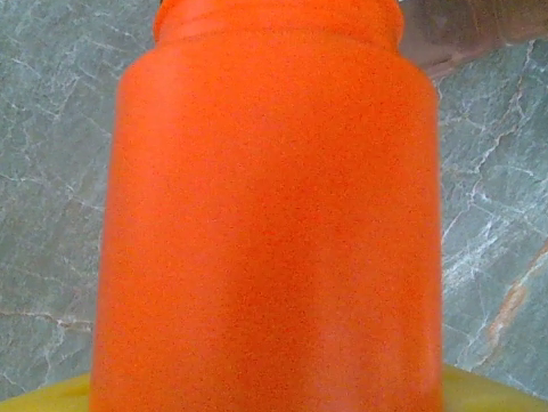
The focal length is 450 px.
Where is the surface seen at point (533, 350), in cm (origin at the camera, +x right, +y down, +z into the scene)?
(8.1, 4.5, 14.2)

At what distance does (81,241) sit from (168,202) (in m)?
0.084

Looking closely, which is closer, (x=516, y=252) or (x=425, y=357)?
(x=425, y=357)

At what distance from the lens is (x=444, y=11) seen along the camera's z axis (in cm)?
9.8

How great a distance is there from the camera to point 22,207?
0.126 m

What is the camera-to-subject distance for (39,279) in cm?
13.1

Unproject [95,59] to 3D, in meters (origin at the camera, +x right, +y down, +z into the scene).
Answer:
(-0.048, -0.039, 0.119)

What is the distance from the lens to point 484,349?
14.1cm

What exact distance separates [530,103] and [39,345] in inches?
6.33

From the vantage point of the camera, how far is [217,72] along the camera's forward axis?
0.058 metres

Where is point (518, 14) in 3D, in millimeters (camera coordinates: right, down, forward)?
(53, -41, 99)

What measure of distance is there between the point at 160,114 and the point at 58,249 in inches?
3.47

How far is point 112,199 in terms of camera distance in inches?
2.54

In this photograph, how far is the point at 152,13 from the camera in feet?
0.385

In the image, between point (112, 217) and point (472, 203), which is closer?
point (112, 217)

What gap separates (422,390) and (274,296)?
0.025 meters

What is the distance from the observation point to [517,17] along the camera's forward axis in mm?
99

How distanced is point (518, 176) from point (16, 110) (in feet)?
0.467

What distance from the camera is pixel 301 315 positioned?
0.178ft

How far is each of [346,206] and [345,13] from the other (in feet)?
0.095
